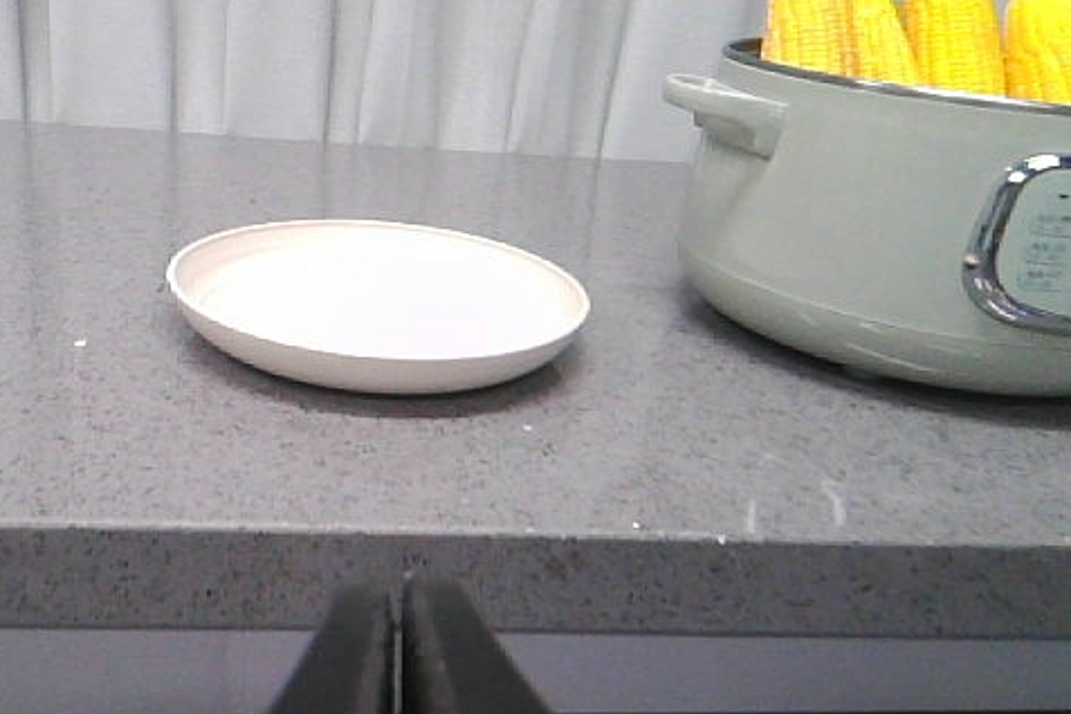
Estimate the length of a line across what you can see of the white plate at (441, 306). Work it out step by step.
Physical span ≈ 18.8 cm
Edges: (180, 306), (589, 306)
Span in the image = 589 − 180 = 409 px
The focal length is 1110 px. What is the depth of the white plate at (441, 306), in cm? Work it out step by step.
Distance from the camera = focal length × physical span / span in the image = 1110 × 18.8 / 409 = 51.0 cm
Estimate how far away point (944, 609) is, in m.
0.403
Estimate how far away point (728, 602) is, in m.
0.393
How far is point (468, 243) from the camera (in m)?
0.599
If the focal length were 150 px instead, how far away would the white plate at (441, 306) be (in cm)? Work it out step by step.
Distance from the camera = focal length × physical span / span in the image = 150 × 18.8 / 409 = 6.9 cm
